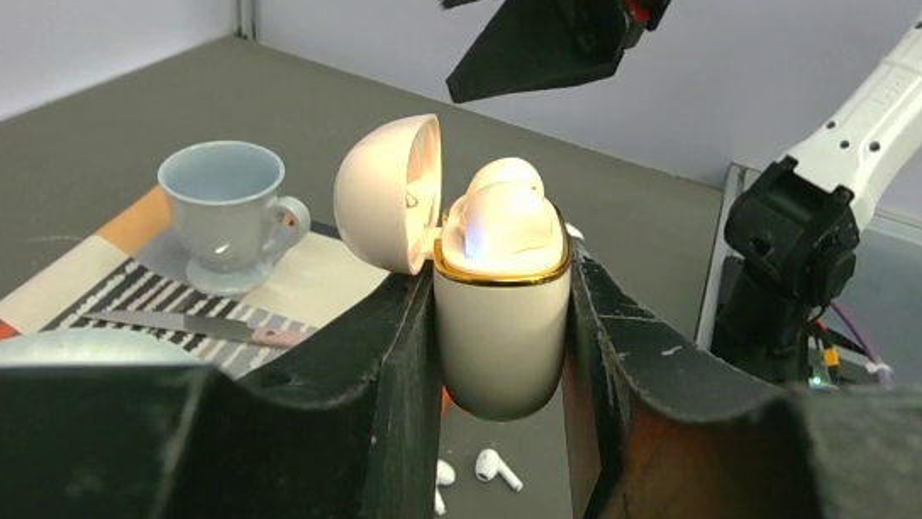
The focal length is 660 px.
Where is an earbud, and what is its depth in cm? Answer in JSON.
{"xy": [492, 465], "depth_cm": 41.0}
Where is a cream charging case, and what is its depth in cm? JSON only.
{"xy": [499, 319], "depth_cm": 10.1}
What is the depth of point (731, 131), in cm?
80.9
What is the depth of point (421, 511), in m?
0.10
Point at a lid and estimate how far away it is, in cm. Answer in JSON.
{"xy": [390, 175], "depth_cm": 10.2}
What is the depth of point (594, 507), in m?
0.09
